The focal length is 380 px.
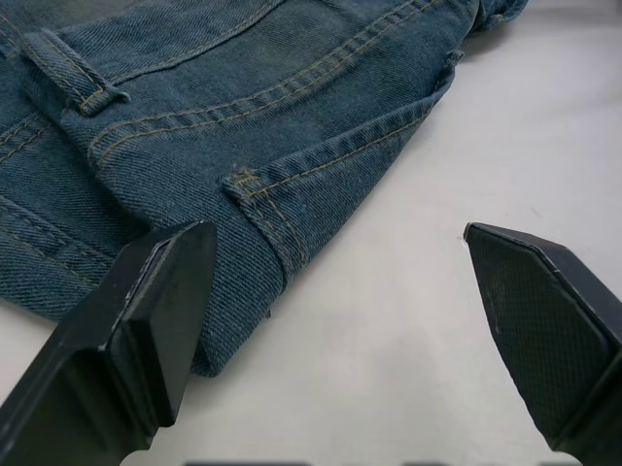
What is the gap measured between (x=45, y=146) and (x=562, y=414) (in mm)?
164

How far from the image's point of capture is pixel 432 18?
0.209 metres

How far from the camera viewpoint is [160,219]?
0.338ft

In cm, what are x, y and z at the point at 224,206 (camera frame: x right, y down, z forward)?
(-2.6, -0.8, 11.6)

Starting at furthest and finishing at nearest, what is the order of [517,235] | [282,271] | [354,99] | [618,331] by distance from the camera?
[354,99] → [282,271] → [517,235] → [618,331]

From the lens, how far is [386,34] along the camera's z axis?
195 millimetres

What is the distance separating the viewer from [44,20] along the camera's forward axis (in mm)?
166

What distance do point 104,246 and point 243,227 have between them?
0.043 m

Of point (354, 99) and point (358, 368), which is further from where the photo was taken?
point (354, 99)

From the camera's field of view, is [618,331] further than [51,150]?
No

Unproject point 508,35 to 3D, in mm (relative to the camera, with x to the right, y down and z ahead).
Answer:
(142, -141, 270)

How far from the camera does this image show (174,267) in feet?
0.227

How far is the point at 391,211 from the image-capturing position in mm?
176

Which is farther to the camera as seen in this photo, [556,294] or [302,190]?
[302,190]

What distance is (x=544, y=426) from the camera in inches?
2.72

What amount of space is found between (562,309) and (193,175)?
0.100 m

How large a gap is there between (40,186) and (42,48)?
0.047m

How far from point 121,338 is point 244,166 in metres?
0.087

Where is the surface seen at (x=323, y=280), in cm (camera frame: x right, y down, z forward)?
(0.5, 1.8, 14.8)

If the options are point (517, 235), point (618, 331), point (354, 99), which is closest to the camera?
point (618, 331)

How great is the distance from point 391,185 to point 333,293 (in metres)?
0.070

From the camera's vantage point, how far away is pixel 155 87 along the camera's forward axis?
141 millimetres

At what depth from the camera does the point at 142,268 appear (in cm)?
6.7
